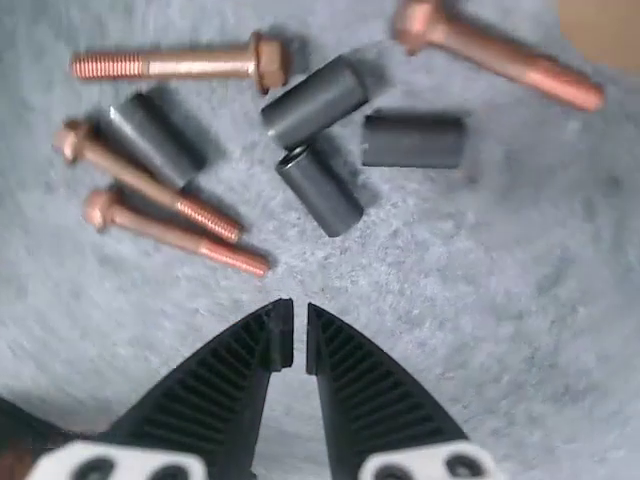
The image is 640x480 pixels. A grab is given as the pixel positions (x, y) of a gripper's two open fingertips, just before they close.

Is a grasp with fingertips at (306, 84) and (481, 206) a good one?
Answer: No

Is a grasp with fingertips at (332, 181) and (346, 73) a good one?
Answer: No

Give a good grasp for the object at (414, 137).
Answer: [[399, 186], [418, 82]]

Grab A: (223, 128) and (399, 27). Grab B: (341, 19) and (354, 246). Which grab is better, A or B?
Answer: B

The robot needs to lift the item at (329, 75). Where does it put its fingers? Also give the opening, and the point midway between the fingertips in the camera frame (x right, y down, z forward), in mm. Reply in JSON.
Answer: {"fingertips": [[238, 187], [366, 8]], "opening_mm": 77, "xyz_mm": [-7, -44, 159]}

